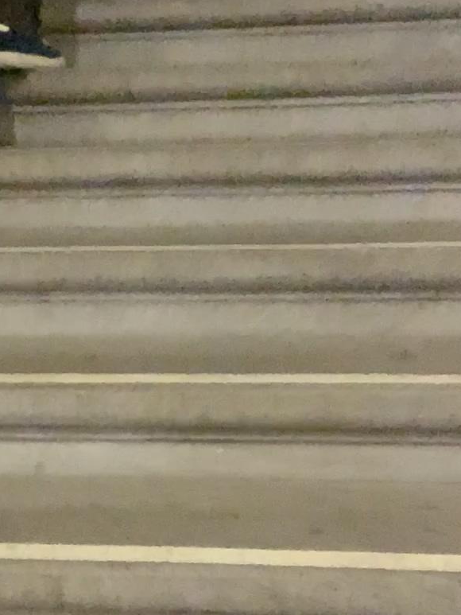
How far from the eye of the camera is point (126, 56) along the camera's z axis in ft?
9.37

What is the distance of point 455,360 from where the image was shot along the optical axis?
1.96 m

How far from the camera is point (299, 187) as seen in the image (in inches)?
94.8

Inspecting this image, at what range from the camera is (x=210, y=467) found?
6.07 feet

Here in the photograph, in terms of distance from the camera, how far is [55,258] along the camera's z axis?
7.37ft

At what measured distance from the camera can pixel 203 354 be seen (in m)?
1.98

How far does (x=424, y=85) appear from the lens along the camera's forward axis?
8.75 feet

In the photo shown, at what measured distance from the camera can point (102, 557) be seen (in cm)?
161

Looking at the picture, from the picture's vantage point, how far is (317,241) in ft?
7.39
